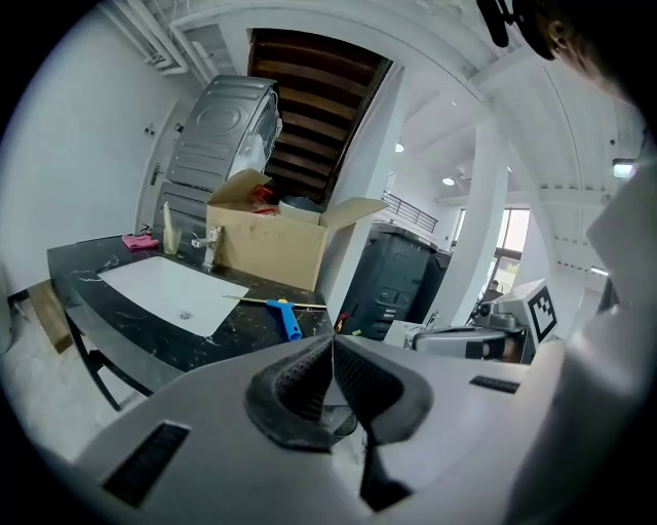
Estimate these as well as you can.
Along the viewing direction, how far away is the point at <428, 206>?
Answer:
Close to 613.4 cm.
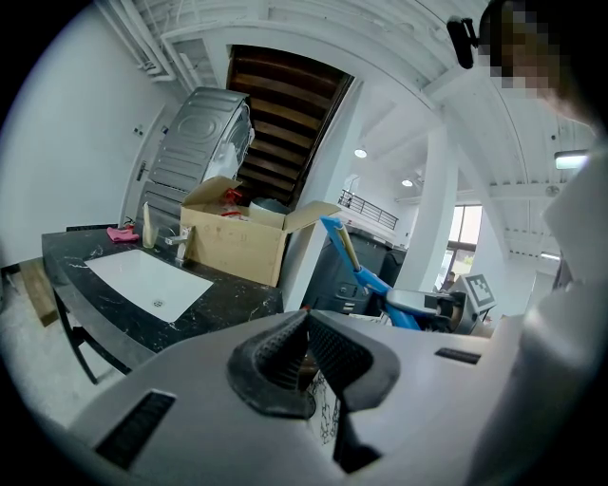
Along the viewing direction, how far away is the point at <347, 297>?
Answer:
Close to 106.2 cm.
